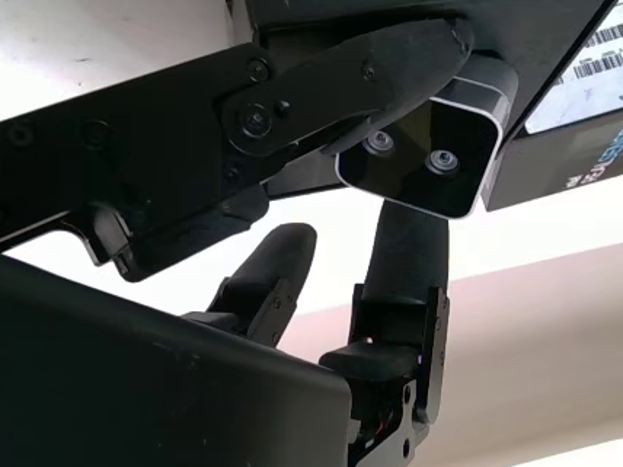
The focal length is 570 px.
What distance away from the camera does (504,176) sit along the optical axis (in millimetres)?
232

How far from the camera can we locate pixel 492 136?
0.134 meters

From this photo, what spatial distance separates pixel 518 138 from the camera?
20.1 centimetres

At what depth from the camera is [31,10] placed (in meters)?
0.142

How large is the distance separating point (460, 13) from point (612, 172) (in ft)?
0.594

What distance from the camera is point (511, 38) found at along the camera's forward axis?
0.138m

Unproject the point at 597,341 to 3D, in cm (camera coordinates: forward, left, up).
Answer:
(63.6, -31.8, -12.0)

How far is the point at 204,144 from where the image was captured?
8.7 cm

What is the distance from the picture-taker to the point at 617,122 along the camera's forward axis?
0.206 meters

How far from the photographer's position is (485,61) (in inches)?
5.51

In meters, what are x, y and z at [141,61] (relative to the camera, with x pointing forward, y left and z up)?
(0.171, 0.051, 0.052)

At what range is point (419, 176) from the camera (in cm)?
14.8

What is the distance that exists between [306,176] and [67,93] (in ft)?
0.260

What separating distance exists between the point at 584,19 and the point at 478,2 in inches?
1.29

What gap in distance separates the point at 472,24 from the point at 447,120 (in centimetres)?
2.2

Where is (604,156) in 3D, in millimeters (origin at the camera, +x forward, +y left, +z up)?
(242, -124, 33)

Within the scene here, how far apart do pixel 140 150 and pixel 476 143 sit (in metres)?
0.085
